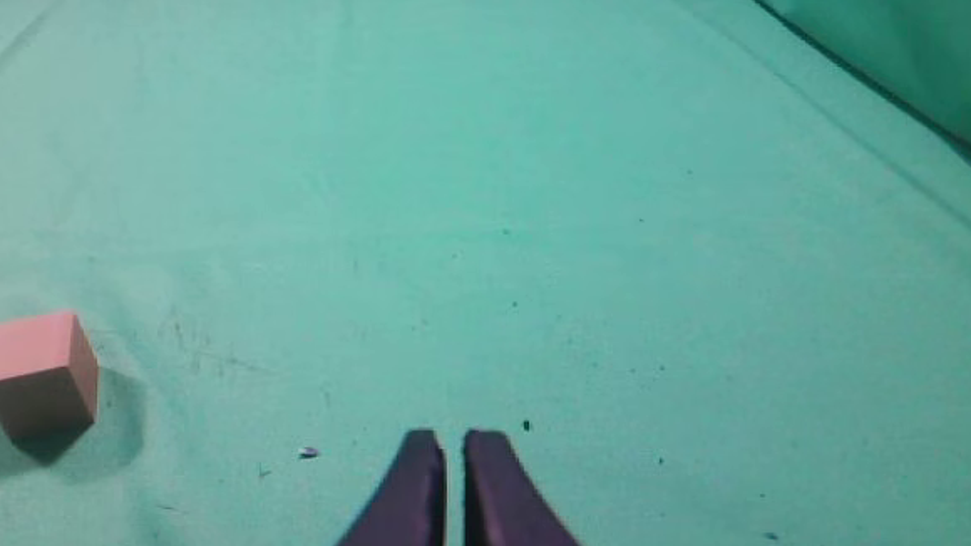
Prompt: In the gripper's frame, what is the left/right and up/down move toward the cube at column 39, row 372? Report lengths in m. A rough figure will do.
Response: Go 0.14 metres to the left and 0.08 metres down.

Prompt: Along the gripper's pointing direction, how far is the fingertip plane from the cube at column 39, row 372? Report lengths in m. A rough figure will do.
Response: Roughly 0.15 metres.

